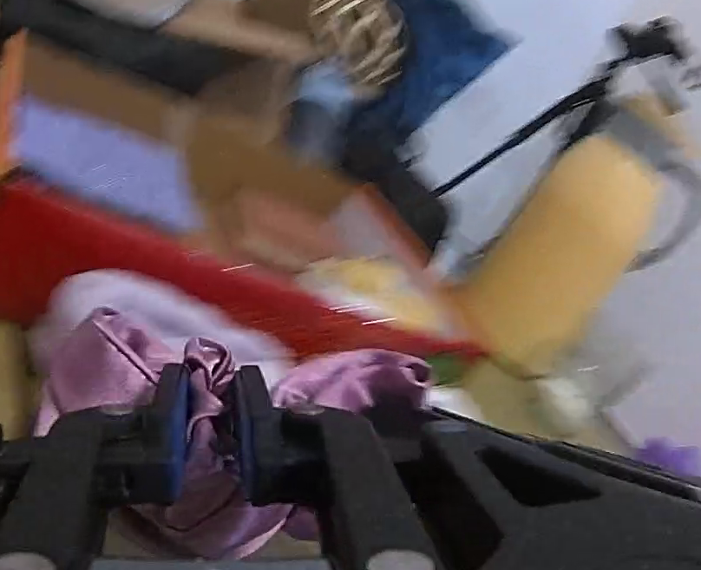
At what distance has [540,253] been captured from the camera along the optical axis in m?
0.646

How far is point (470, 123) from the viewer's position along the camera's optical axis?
1.433 metres

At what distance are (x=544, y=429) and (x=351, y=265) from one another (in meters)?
0.266

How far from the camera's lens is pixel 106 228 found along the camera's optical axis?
25.5cm

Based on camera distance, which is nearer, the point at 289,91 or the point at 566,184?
the point at 566,184

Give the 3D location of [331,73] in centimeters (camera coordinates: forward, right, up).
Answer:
(80.2, -1.9, 26.9)

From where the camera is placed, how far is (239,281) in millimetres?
301

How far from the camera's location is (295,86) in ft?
2.556

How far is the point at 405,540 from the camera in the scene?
0.223 feet

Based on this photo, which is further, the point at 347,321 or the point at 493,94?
the point at 493,94

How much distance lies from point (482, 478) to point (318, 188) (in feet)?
1.644

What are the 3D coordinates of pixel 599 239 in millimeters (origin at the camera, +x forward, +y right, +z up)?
(622, 255, 41)

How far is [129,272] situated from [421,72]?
848mm

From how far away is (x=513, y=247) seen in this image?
66.6cm

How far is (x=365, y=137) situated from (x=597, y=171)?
28.3cm

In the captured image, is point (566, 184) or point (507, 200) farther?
point (507, 200)

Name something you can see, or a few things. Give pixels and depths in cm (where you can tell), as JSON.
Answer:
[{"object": "purple satin bow", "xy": [129, 364]}, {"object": "yellow thermos jug", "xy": [573, 241], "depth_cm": 62.9}, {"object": "lilac plush band", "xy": [129, 298]}]

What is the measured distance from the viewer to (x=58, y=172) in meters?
0.362
